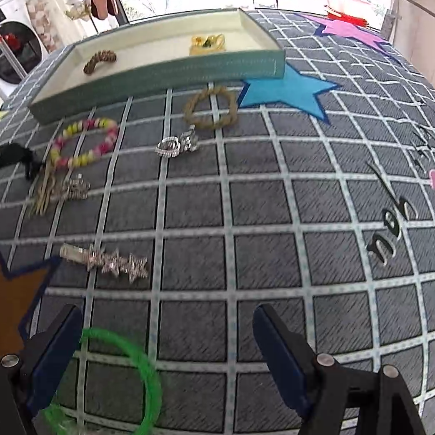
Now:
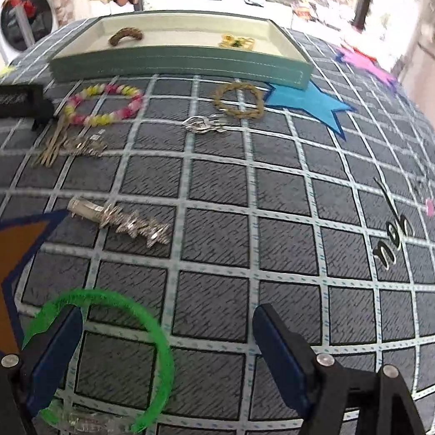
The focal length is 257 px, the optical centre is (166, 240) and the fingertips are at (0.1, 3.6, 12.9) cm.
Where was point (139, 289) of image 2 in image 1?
[127, 321]
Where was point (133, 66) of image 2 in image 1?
[107, 95]
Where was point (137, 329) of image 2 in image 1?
[128, 356]
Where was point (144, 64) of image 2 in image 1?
[117, 91]
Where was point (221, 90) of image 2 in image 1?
[192, 102]
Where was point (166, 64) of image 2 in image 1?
[138, 86]
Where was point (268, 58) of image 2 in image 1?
[236, 55]
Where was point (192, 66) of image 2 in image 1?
[163, 82]
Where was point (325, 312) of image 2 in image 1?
[309, 324]
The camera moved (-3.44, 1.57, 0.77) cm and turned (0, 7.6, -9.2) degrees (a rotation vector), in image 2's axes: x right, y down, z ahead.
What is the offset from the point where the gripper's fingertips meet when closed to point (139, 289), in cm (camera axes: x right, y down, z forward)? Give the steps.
In image 1: (127, 321)
Lens distortion: small
Without the rotation = (127, 321) rotated by (0, -7.6, 9.2) degrees = (78, 313)
Disparity in x = 78 − 139 = -61 px
Pixels from centre = 78 − 166 = -88 px
Depth = (focal length × move right − pixels from centre × move ahead) ÷ disparity = (257 × (-3.44) − (-88) × 0.77) ÷ (-61) = (-884.08 − (-67.76)) ÷ (-61) = -816.32 ÷ (-61) = 13.4 cm
Right of the camera = (x − centre x) × depth ÷ focal length = (139 − 166) × 13.4 ÷ 257 = -1.4 cm
Down from the camera = (y − centre y) × depth ÷ focal length = (289 − 240) × 13.4 ÷ 257 = 2.6 cm
Offset = (right, down, depth) − fingertips = (-1.4, 2.6, 13.4) − (0.1, 3.6, 12.9) = (-1.5, -1.0, 0.5) cm
Would the fingertips close on that exact spot? maybe
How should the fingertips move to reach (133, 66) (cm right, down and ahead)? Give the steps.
In image 1: (107, 95)
Lens distortion: large, but it has little effect on this depth
Without the rotation = (107, 95) rotated by (0, -7.6, 9.2) degrees = (95, 79)
Disparity in x = 95 − 133 = -38 px
Pixels from centre = 95 − 166 = -71 px
Depth = (focal length × move right − pixels from centre × move ahead) ÷ disparity = (257 × (-3.44) − (-71) × 0.77) ÷ (-38) = (-884.08 − (-54.67)) ÷ (-38) = -829.41 ÷ (-38) = 21.8 cm
Right of the camera ≈ -3.4 cm
Down from the camera ≈ -17.8 cm
Offset = (right, down, depth) − fingertips = (-3.4, -17.8, 21.8) − (0.1, 3.6, 12.9) = (-3.5, -21.4, 8.9) cm
Would the fingertips close on that exact spot? no
